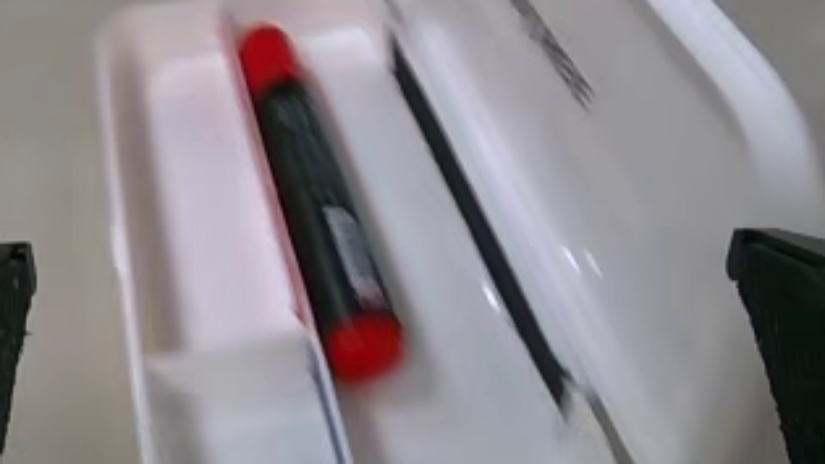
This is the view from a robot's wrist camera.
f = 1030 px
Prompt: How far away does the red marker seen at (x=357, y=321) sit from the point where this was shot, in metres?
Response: 0.211 m

